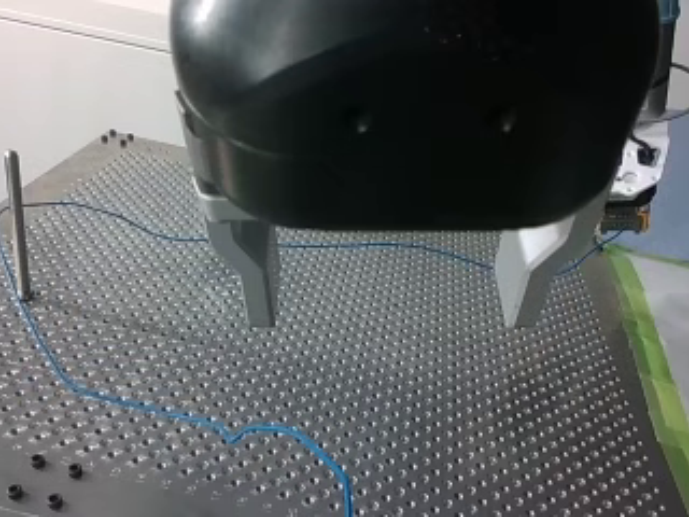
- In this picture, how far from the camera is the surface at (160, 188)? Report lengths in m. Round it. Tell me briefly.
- The distance between the lens and the surface at (160, 188) is 0.94 m.
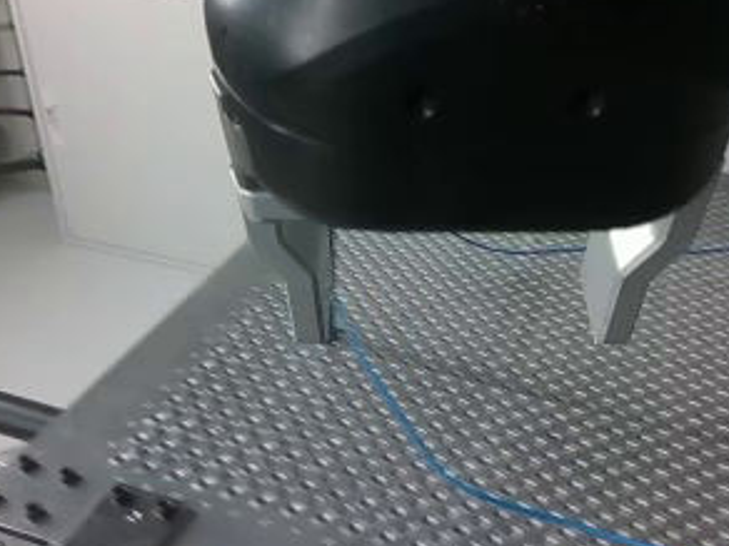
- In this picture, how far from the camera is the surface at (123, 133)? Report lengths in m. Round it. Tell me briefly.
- The distance between the lens and the surface at (123, 133) is 1.79 m.
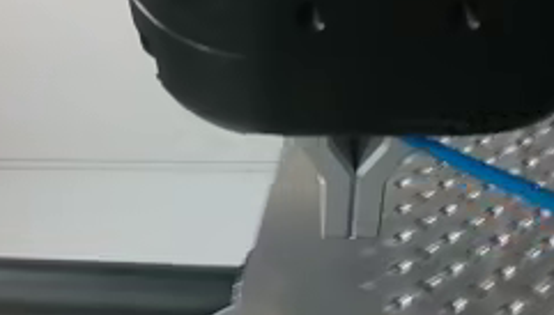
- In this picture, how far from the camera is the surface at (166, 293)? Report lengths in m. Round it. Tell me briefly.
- The distance between the lens and the surface at (166, 293) is 0.32 m.
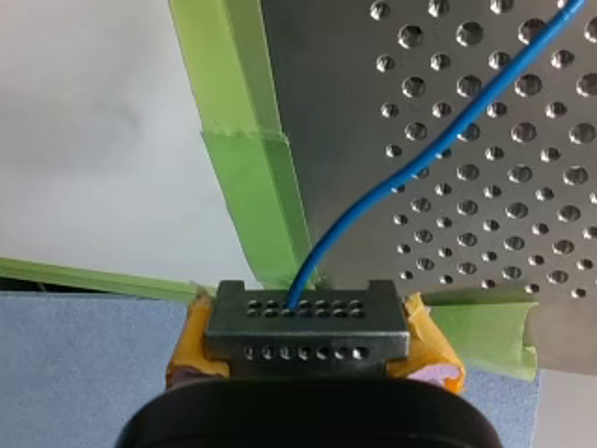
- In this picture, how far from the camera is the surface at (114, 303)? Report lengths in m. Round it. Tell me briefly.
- The distance between the lens and the surface at (114, 303) is 0.43 m.
